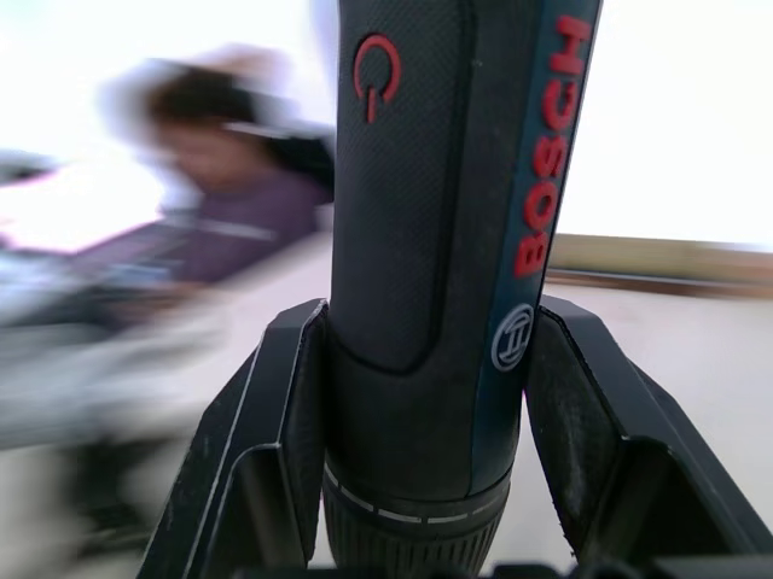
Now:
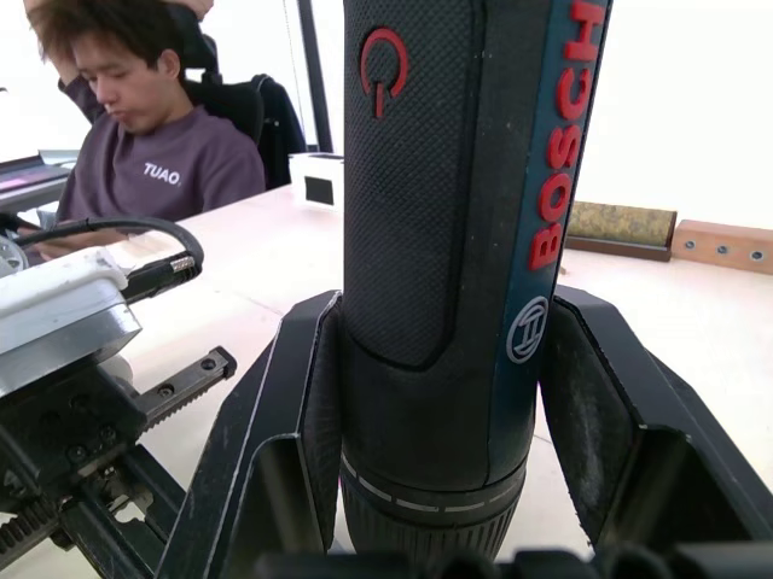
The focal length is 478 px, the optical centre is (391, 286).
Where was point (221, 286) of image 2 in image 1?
hidden
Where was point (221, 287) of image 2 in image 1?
hidden
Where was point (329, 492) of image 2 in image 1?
on the gripper
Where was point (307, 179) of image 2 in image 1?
hidden
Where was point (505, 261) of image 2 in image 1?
on the gripper
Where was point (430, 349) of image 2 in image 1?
on the gripper
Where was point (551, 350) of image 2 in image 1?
on the gripper
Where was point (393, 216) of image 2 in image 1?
on the gripper
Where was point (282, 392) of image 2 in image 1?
on the gripper
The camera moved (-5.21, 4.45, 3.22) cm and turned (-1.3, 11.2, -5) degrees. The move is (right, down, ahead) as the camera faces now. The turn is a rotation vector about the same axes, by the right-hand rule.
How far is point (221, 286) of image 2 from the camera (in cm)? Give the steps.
In image 1: hidden, so can't triangulate
Depth ≈ 49.1 cm
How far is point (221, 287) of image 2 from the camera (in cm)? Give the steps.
In image 1: hidden, so can't triangulate
Depth ≈ 49.1 cm
